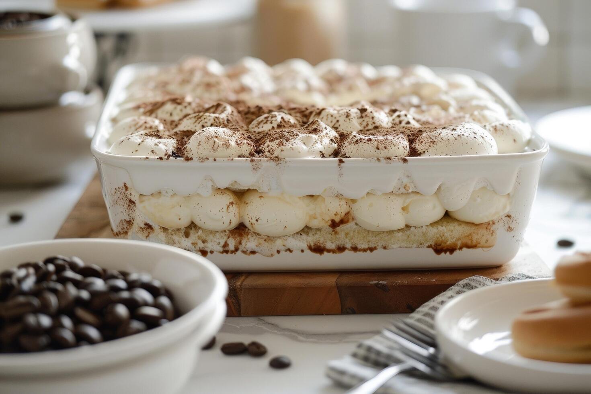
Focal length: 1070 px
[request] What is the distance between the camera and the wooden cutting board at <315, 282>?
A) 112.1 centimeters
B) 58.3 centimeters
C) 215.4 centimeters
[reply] B)
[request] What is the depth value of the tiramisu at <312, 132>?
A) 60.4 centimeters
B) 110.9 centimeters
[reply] A)
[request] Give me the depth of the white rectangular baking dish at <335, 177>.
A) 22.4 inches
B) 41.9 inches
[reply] A)
